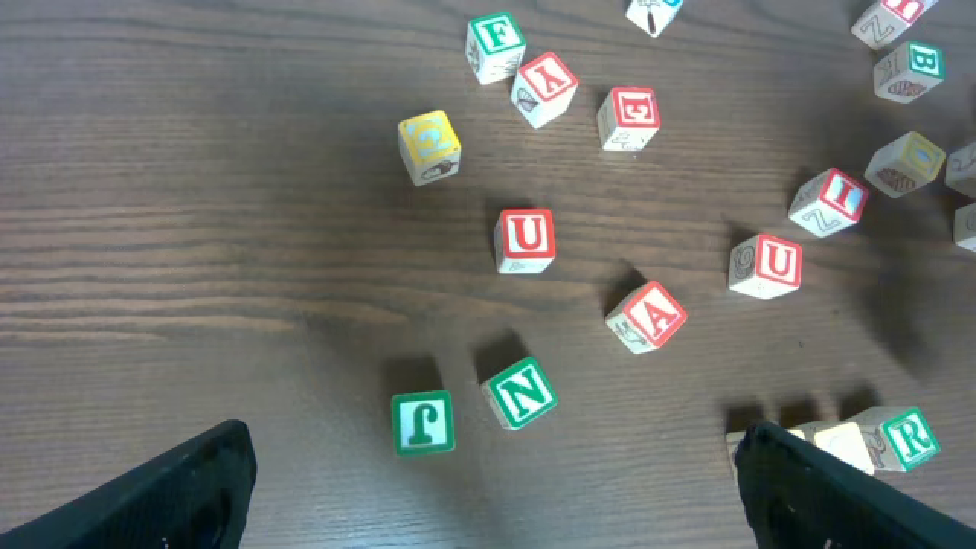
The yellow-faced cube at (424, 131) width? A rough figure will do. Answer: 4 centimeters
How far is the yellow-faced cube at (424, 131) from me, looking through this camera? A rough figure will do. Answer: 30 centimeters
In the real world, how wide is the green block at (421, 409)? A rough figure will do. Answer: 3 centimeters
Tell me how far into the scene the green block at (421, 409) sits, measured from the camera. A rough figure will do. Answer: 25 centimeters
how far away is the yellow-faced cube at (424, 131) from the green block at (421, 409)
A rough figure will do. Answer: 16 centimeters
